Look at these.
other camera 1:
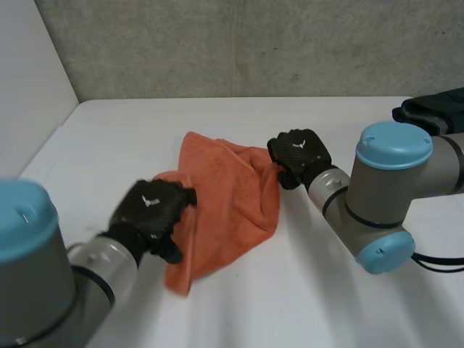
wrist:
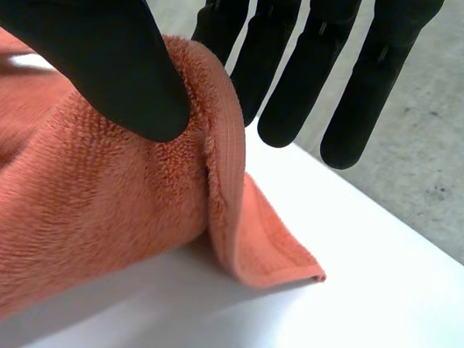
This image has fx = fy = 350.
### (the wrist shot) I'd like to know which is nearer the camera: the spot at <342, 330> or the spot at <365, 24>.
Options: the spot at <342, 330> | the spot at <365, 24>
the spot at <342, 330>

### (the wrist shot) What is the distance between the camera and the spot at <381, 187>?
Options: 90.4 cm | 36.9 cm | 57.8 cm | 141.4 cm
57.8 cm

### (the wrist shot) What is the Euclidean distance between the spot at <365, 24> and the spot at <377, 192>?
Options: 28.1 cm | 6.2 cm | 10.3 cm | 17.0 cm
28.1 cm

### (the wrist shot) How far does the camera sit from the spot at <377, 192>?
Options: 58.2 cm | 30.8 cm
58.2 cm

